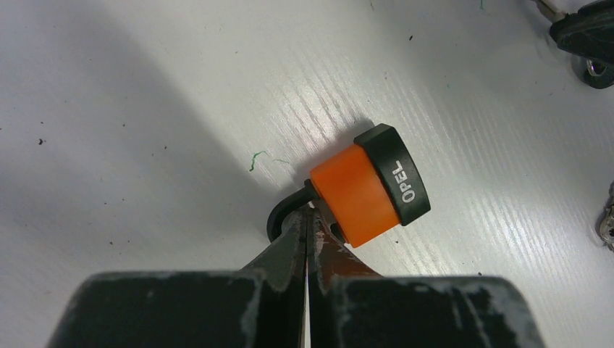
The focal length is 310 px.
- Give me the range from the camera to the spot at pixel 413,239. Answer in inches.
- 6.7 in.
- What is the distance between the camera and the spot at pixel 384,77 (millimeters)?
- 146 mm.
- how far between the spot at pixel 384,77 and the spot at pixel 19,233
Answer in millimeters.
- 166 mm.
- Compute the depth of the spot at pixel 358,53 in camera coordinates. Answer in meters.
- 0.140 m.
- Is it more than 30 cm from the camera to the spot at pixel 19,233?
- No.
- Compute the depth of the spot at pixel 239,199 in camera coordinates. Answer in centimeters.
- 14.1 cm.
